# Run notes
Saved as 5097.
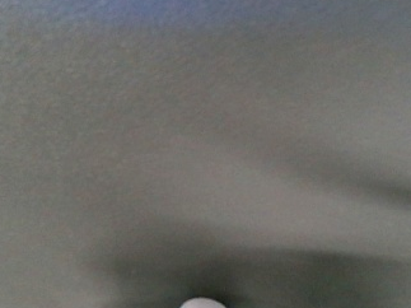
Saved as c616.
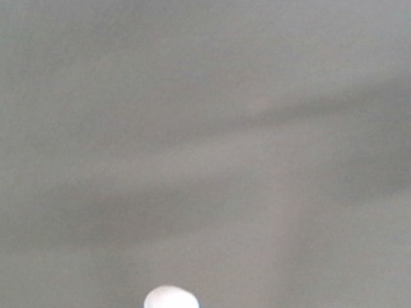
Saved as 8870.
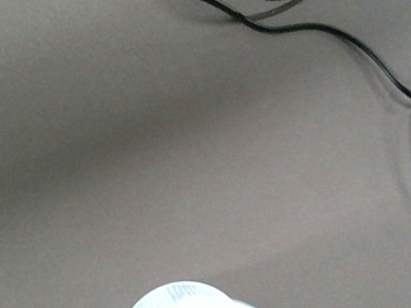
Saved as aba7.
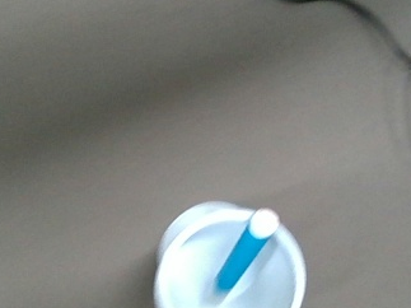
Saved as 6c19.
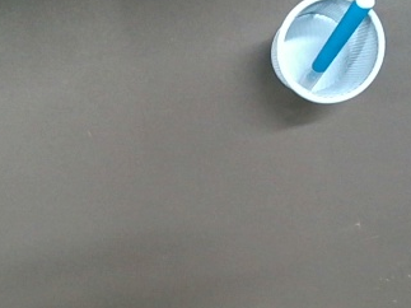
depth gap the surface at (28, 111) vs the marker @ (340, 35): 4.0 inches
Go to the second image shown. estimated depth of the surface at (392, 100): 8.6 inches
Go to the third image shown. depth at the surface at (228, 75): 12.9 inches
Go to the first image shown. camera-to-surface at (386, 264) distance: 4.5 inches
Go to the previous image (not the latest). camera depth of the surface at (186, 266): 14.5 inches
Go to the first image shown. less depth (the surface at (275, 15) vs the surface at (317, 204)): the surface at (275, 15)
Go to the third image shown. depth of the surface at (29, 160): 11.7 inches
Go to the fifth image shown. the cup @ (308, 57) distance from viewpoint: 19.9 inches
